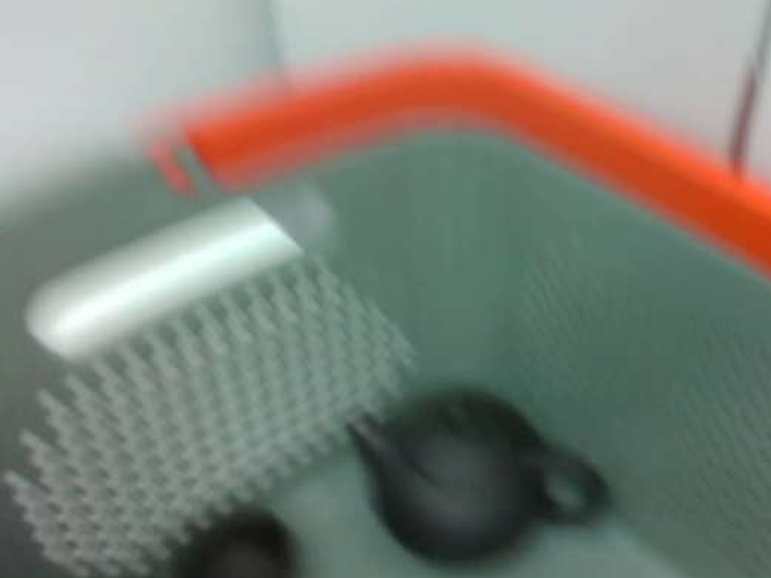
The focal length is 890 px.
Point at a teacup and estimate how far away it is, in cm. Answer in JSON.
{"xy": [244, 561], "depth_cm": 39.7}
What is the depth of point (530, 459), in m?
0.409
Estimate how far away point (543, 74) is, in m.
0.415
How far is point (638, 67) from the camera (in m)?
0.368
